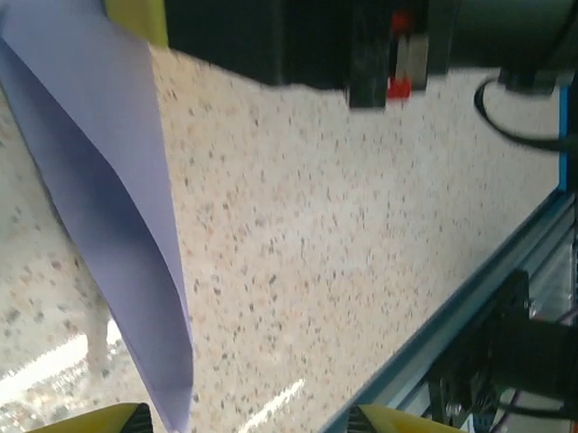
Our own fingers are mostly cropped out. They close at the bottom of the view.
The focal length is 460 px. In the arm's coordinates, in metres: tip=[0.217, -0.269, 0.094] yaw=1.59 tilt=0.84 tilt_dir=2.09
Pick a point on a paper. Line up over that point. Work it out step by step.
Paper: at (75, 74)
Spot straight below the gripper: (76, 340)
Gap right in the image ≈ 0.002 m
Gap up in the image ≈ 0.088 m
Image right, in the arm's axes = (cos(yaw), sin(yaw)) = (cos(1.59), sin(1.59)) = (-0.019, 1.000)
Image up, in the arm's axes = (-sin(yaw), cos(yaw)) = (-1.000, -0.019)
Move = gap right * image right + gap up * image up = 0.002 * (-0.019, 1.000) + 0.088 * (-1.000, -0.019) = (-0.088, 0.000) m
New position = tip + move = (0.217, -0.269) + (-0.088, 0.000) = (0.129, -0.269) m
Distance to move = sqrt((-0.088)^2 + 0.000^2) = 0.088 m
Lined up before the move (within 0.02 m)? 0.088 >= 0.02, so no
